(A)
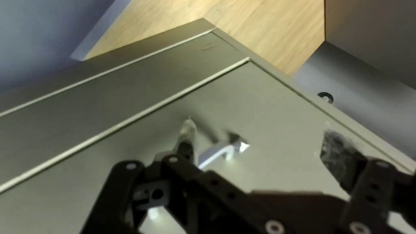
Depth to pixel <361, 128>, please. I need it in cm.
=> ~28.0 cm.
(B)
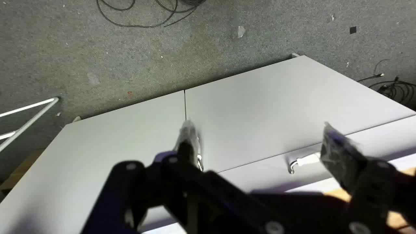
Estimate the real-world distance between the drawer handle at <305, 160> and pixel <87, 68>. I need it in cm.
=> ~106.2 cm.
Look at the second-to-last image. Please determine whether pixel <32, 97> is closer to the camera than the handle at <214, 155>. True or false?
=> False.
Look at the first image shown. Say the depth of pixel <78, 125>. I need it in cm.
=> ~25.4 cm.
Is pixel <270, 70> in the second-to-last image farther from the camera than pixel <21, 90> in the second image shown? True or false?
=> False.
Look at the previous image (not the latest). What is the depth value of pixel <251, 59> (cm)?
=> ~35.5 cm.
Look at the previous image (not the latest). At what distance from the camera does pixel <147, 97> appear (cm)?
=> ~28.9 cm.
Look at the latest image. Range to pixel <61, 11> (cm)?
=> ~103.1 cm.
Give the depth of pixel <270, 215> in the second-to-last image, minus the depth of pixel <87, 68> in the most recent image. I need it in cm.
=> -107.5 cm.
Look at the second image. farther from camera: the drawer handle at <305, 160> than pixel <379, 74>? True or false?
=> False.
